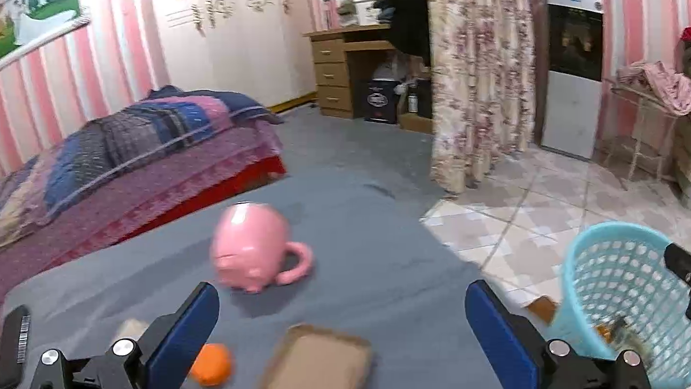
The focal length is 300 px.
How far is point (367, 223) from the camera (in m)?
0.373
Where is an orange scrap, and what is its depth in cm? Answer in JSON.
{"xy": [212, 364], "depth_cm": 21.8}
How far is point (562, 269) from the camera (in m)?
0.252
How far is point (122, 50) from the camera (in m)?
2.041
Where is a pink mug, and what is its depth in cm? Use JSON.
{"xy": [252, 248], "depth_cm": 28.0}
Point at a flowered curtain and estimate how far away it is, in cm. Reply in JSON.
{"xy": [479, 74], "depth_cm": 101.4}
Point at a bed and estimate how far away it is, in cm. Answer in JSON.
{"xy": [119, 162], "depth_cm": 88.9}
